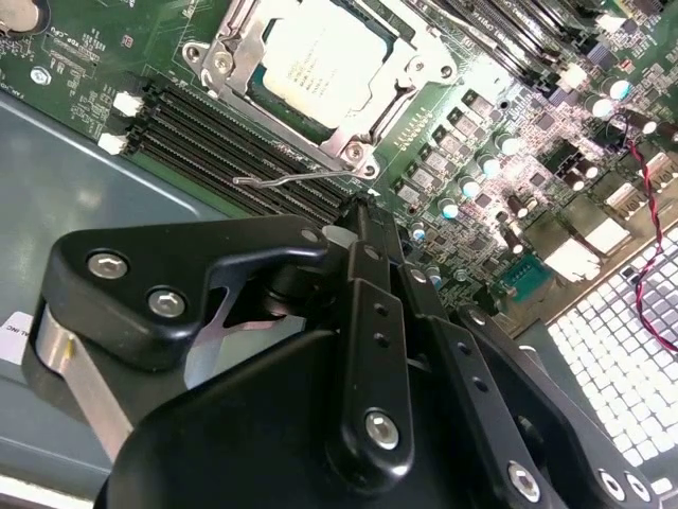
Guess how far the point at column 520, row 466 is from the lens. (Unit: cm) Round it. 7 cm
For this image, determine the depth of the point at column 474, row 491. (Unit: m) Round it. 0.07 m
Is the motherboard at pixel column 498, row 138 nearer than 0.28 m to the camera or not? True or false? True
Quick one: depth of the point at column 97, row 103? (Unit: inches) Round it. 8 in
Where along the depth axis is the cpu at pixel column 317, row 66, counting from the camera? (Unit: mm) 176 mm
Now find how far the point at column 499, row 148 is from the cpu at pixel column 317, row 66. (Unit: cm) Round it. 9 cm
